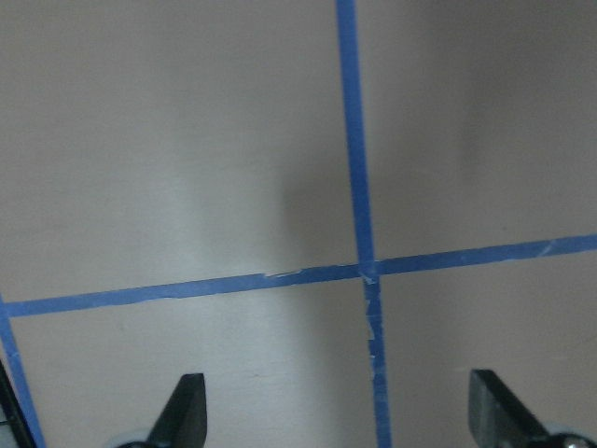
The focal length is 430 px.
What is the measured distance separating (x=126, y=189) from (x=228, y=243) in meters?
0.068

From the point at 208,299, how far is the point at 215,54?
145 mm

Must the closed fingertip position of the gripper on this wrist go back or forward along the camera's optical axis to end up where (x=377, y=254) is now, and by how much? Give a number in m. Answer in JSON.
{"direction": "forward", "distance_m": 0.100}

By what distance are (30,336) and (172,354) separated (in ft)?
0.313

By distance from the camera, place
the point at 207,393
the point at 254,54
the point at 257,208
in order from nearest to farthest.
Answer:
the point at 254,54
the point at 257,208
the point at 207,393

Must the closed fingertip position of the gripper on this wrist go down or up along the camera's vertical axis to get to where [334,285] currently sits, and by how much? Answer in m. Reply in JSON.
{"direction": "up", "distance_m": 0.021}

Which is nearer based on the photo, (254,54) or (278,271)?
(254,54)

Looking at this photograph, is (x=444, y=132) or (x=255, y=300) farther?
(x=255, y=300)

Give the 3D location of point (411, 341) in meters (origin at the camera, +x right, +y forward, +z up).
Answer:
(0.070, 0.273, -0.073)

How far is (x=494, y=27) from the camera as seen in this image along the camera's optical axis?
0.227 m

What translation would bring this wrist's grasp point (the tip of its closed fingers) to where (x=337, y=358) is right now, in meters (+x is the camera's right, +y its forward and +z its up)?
(0.011, 0.119, -0.028)

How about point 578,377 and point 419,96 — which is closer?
point 419,96

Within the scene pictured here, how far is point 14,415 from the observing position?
0.294 m

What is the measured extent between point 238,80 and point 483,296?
0.193m

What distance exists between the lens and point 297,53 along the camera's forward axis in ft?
0.771

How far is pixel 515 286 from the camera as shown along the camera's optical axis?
26.1 cm

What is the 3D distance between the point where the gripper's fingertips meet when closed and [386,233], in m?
0.117

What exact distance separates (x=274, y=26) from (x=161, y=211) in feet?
0.406

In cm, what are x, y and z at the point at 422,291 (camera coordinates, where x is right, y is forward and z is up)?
(7.4, 26.5, -4.0)

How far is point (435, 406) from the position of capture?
0.284 metres

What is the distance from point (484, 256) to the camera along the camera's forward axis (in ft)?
0.845

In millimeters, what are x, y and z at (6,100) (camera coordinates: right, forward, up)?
(-170, 249, 72)

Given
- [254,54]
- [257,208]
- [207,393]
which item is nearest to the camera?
[254,54]

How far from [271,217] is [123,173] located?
91 mm

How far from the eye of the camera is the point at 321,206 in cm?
25.5

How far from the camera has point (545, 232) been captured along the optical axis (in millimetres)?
252

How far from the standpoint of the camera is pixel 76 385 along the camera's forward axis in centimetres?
29.3
